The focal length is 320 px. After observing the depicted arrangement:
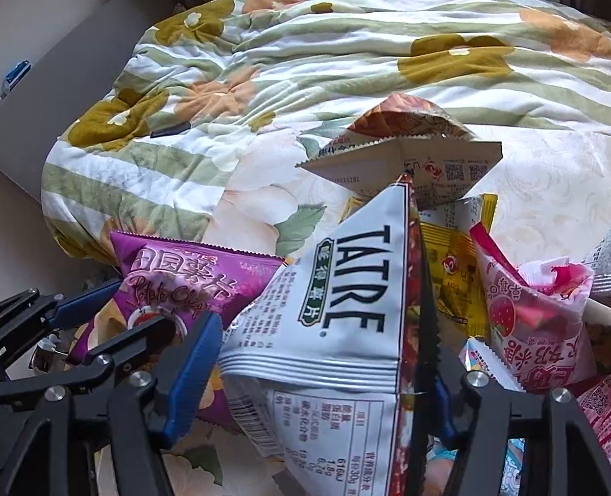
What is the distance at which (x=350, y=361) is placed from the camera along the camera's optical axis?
87 mm

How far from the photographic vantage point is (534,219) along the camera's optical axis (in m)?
0.20

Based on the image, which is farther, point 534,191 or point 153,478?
point 534,191

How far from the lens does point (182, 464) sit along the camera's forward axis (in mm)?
180

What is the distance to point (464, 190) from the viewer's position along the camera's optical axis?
0.17m

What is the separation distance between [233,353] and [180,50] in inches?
44.77

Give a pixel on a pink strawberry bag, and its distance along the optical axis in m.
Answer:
[530,312], 0.125 m

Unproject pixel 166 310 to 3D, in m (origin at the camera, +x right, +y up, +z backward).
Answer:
(-0.073, -0.033, -0.151)

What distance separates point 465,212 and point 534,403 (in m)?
0.12

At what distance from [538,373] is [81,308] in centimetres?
26.7

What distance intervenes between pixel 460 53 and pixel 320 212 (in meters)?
0.63

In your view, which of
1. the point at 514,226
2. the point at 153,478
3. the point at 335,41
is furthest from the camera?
the point at 335,41

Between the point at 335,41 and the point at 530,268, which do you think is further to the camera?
the point at 335,41

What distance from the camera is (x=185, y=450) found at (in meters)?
0.19

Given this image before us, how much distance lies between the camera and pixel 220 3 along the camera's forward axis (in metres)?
0.91

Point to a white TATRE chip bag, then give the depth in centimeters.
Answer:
(351, 297), 9.6 centimeters

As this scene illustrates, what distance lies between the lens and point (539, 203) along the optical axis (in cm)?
20.1

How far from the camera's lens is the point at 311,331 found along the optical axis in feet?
0.32

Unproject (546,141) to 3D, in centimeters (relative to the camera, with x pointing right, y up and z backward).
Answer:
(23.8, 10.2, -22.7)
